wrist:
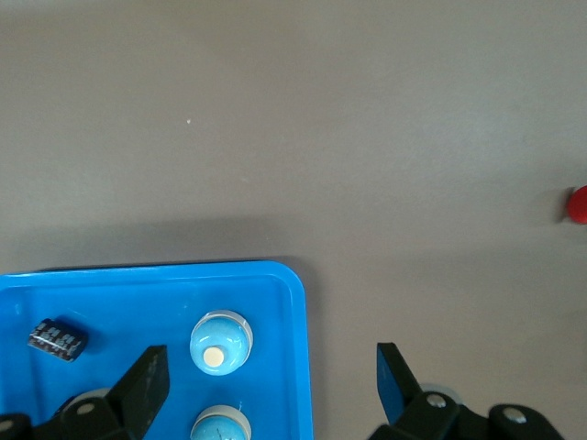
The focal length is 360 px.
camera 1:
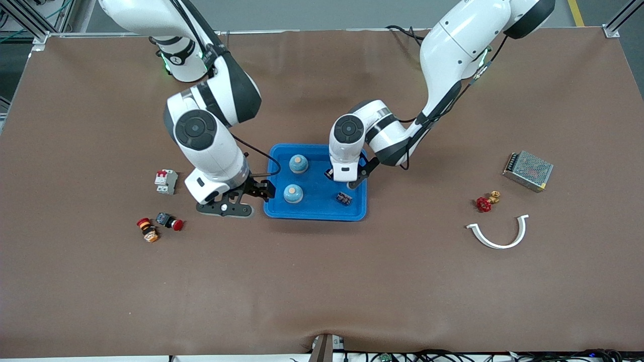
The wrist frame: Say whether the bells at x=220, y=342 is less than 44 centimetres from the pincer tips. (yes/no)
Yes
